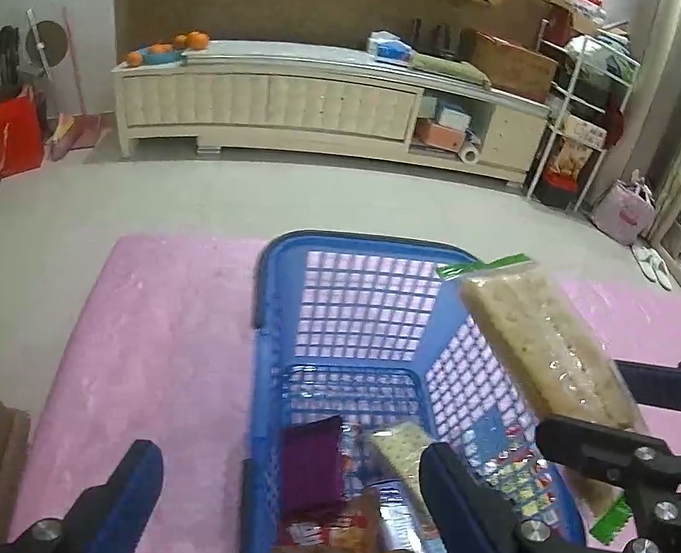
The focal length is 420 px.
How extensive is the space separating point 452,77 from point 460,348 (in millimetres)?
1432

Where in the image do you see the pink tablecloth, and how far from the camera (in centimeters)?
(160, 354), 34.8 centimeters

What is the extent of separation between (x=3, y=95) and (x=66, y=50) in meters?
0.367

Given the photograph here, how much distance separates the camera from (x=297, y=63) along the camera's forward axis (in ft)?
4.354

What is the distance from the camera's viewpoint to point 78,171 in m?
1.372

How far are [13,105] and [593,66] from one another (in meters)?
2.288

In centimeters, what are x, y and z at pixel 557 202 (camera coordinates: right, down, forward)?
(100.5, -36.5, 173.6)

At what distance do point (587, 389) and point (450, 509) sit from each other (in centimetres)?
10.2

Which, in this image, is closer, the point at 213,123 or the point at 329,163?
the point at 213,123

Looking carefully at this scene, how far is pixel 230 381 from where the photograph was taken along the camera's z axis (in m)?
0.342

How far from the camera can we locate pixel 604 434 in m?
0.111

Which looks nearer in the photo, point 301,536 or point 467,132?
point 301,536

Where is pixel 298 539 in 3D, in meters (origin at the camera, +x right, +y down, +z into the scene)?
(-0.024, 0.172, 0.236)

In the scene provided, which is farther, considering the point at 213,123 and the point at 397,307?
the point at 213,123

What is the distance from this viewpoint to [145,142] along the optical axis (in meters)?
1.566

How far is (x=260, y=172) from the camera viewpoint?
147.2 cm

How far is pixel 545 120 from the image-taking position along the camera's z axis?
5.054 ft

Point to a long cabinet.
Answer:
[282,108]

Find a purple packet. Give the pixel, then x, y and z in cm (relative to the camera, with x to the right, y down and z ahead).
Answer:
(313, 473), at (-1.6, 13.5, 26.4)

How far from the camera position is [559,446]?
0.415ft

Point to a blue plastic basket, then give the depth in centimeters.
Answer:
(276,313), 24.8 centimeters

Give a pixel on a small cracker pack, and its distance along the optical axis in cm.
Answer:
[402,449], 28.7 cm
